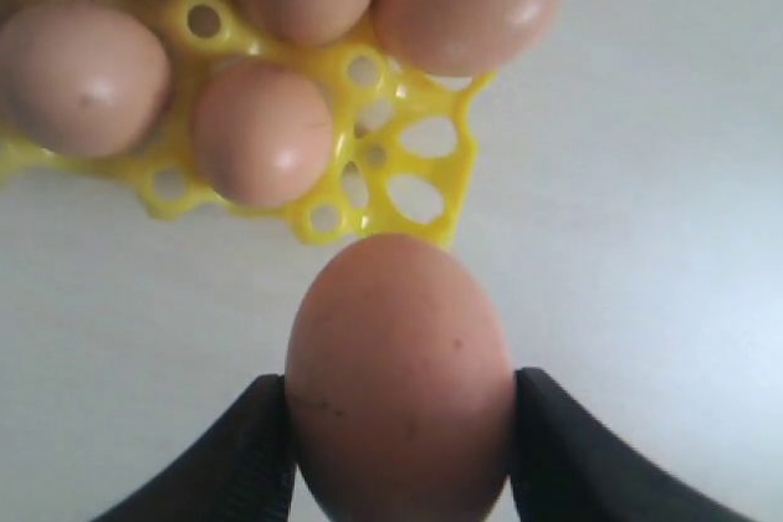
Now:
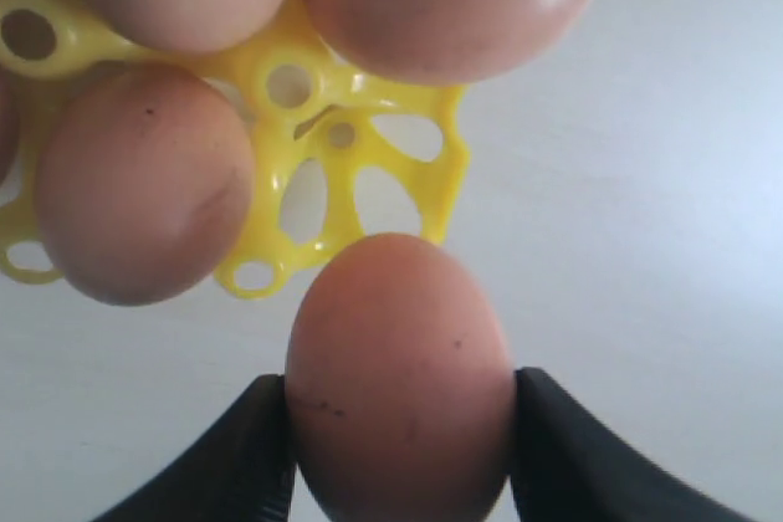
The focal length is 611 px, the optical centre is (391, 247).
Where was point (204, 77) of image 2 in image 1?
[303, 72]
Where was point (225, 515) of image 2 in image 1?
on the gripper
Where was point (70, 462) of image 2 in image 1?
[116, 454]
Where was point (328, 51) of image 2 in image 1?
[386, 58]
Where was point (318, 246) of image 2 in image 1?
[364, 219]
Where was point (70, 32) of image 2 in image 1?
[229, 25]
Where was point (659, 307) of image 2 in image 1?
[627, 327]
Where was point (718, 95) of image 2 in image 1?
[646, 149]
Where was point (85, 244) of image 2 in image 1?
[232, 144]
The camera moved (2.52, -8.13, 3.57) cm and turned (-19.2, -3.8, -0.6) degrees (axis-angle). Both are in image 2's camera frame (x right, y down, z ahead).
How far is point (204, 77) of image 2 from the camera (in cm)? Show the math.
Match in image 1: (303, 72)
Lens distortion: small
With the camera's turn undone = (303, 72) rotated by (19.2, 3.8, 0.6) degrees = (336, -182)
Disparity in y = -182 - 77 = -259 px
Pixels from centre = -182 - 247 = -429 px
Depth = (focal length * move down - pixels from centre * move ahead) / disparity = (611 * (-8.13) - (-429) * 3.57) / (-259) = (-4967.43 - (-1531.53)) / (-259) = -3435.9 / (-259) = 13.3 cm
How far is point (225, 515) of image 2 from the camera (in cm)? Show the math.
Match in image 1: it moves with the camera, so can't triangulate
Depth ~ 7.8 cm
